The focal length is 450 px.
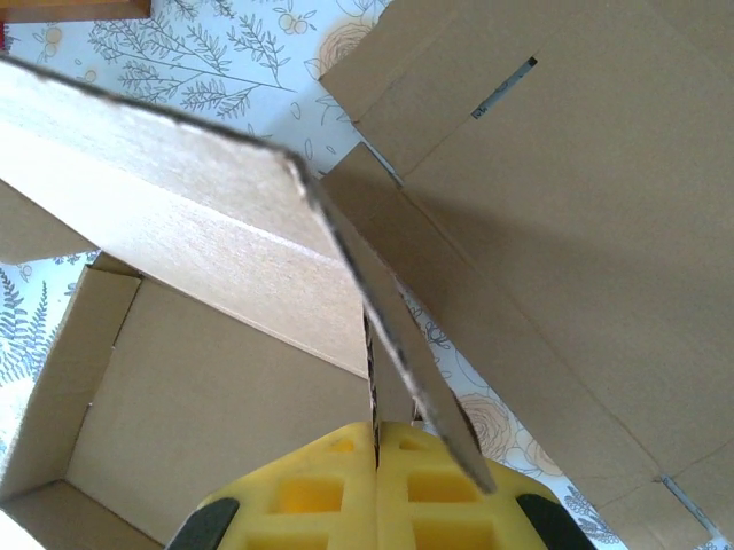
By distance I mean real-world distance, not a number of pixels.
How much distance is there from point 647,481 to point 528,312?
10.2 centimetres

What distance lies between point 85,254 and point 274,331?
0.160m

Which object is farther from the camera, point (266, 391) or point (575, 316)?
point (266, 391)

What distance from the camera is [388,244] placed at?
24.9cm

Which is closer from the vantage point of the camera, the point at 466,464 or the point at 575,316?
the point at 466,464

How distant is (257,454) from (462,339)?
5.27 inches

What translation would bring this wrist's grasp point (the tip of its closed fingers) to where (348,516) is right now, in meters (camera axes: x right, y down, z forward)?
(-0.004, -0.003, -0.034)

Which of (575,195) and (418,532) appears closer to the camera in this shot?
(418,532)

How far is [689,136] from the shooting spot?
0.677ft

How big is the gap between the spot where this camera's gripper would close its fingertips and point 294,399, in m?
0.169

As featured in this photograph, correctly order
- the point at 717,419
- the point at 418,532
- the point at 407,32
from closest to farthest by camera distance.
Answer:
1. the point at 418,532
2. the point at 717,419
3. the point at 407,32

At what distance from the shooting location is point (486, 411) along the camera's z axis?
24.1 cm

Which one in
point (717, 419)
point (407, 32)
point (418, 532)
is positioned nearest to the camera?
point (418, 532)

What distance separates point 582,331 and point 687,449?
0.243 ft

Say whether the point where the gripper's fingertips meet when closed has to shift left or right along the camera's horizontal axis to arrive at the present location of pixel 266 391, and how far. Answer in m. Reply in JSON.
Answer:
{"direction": "left", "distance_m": 0.061}

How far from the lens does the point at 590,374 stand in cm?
22.4

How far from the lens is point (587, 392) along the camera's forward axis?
0.225 meters

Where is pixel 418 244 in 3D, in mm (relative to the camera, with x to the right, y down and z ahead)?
(26, -16, 245)

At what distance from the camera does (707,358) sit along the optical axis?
210mm

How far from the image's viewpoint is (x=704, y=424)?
0.212 m

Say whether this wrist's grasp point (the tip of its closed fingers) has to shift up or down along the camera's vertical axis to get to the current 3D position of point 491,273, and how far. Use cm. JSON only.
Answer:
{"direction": "up", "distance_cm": 3.6}

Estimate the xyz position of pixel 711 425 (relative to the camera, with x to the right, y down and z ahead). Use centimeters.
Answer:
(16.3, 7.2, 21.1)

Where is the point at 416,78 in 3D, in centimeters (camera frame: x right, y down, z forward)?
(2.4, -10.2, 23.2)

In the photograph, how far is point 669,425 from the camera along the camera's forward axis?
0.708ft

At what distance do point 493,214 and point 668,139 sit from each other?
0.283 ft

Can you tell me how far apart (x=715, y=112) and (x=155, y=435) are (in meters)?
0.345

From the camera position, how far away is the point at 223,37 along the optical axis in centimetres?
27.4
